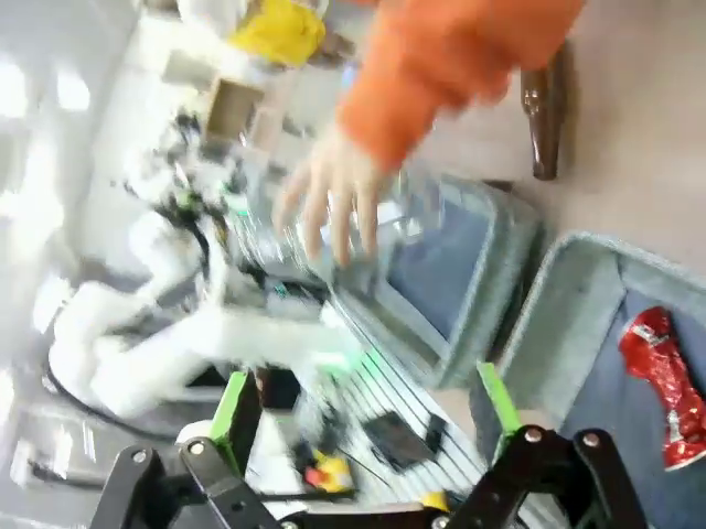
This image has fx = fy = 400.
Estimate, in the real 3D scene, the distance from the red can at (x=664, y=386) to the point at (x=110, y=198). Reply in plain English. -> Around 4.42 meters.
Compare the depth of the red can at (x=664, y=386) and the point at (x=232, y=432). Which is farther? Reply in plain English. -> Probably the red can at (x=664, y=386).
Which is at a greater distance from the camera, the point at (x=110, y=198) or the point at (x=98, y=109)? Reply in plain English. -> Farther: the point at (x=110, y=198)
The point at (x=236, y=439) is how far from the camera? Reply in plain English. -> Roughly 0.11 meters.
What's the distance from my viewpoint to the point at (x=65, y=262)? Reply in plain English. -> The point at (x=65, y=262) sits about 3.51 meters away.
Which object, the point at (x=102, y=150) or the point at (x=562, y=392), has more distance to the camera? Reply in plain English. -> It's the point at (x=102, y=150).
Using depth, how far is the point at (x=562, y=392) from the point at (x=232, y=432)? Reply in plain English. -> About 0.33 meters.
